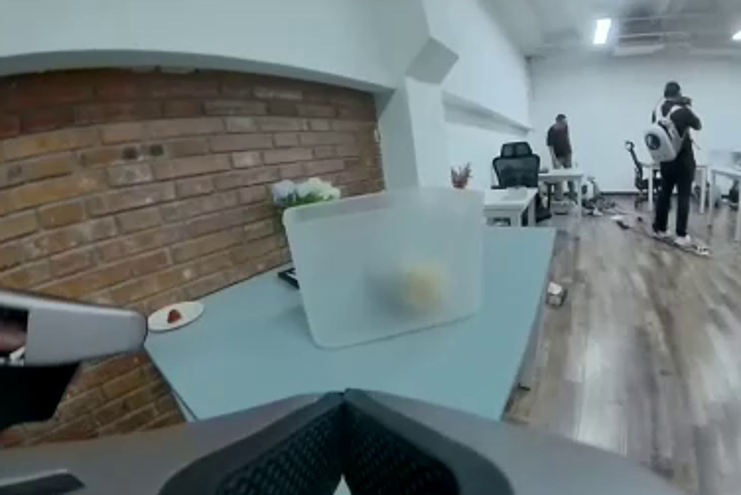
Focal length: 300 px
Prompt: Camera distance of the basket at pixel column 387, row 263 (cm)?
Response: The basket at pixel column 387, row 263 sits about 47.2 cm away.

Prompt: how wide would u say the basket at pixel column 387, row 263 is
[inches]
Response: I'd put it at 12.7 in.

